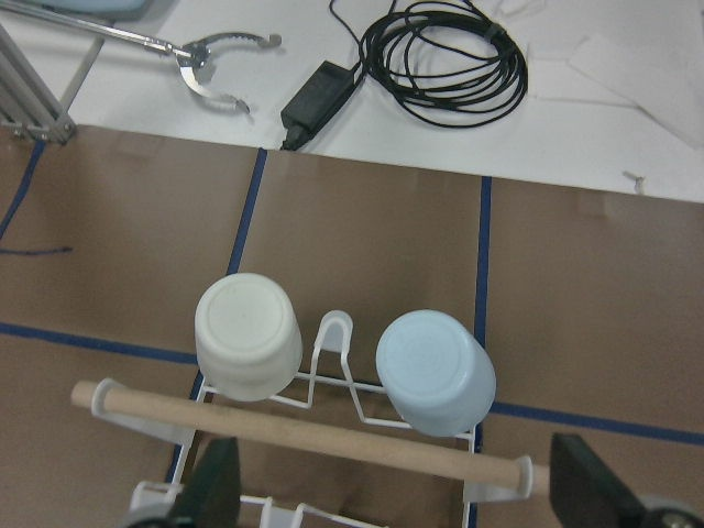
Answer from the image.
Along the viewing direction, how far away is the spot at pixel <404, 22>?
[A] 1.13m
[B] 2.75m
[C] 0.72m
[D] 1.76m
-> [C]
Tell me how far into the scene the spot at pixel <138, 281> sits, measured from the camera.
[A] 1.03m
[B] 0.48m
-> [B]
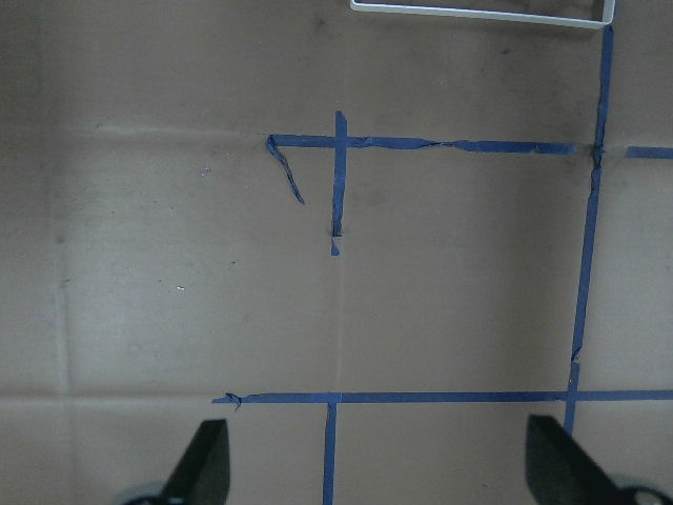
Along the viewing direction, how far away is the spot at pixel <335, 315>?
[A] 0.45m
[B] 0.76m
-> [A]
Tell me how far into the scene the spot at pixel <49, 238> sits, measured from the camera.
[A] 0.26m
[B] 0.69m
[C] 0.42m
[D] 0.16m
-> [C]
